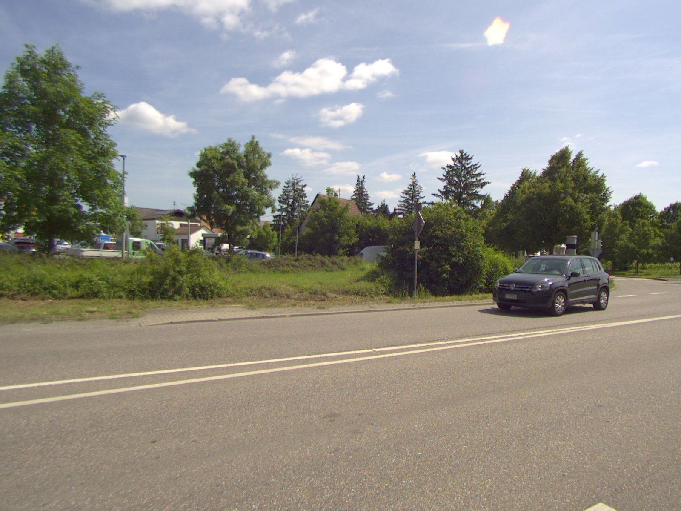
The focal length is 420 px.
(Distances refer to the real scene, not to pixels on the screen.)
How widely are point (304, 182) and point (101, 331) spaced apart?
2591 inches

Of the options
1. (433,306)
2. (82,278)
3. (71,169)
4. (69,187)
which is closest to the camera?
(433,306)

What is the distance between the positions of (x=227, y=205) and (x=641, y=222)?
233ft

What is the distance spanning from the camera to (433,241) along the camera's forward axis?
2058cm

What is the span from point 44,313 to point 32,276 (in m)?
4.74

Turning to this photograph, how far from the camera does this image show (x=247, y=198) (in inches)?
982

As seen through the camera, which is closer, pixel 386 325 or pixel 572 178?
pixel 386 325

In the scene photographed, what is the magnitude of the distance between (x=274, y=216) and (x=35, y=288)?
60.3 m

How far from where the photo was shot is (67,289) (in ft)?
42.6

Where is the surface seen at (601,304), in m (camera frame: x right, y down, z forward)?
(8.25, 1.49, 13.10)

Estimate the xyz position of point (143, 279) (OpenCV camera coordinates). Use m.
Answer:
(-6.47, 0.77, 13.89)

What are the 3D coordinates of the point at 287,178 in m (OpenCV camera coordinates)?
(-9.05, -12.54, 71.63)

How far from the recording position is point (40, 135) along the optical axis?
17486 mm

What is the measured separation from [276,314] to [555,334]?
6021 mm

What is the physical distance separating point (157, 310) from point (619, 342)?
31.5 feet

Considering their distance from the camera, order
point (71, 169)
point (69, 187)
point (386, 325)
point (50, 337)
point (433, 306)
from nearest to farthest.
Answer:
point (50, 337) < point (386, 325) < point (433, 306) < point (71, 169) < point (69, 187)

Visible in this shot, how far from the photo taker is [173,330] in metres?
7.88

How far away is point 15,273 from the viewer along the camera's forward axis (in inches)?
512

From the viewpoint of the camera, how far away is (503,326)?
29.2 feet

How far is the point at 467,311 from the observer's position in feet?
36.7

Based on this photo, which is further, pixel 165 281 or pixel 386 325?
pixel 165 281

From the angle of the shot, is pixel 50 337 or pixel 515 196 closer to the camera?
pixel 50 337

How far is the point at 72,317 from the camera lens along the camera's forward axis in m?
8.96
